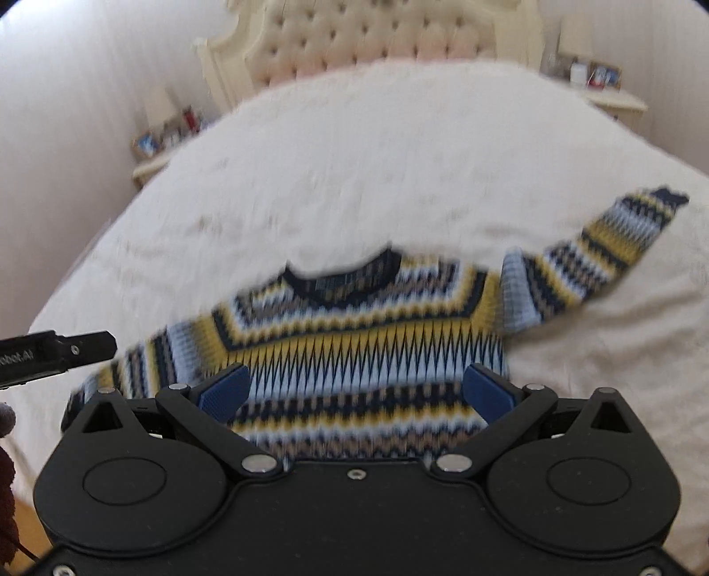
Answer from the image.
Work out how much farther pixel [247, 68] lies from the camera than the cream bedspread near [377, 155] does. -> Something like 57.2cm.
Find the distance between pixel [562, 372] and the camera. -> Maybe 30.1cm.
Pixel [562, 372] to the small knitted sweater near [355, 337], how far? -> roughly 24.6cm
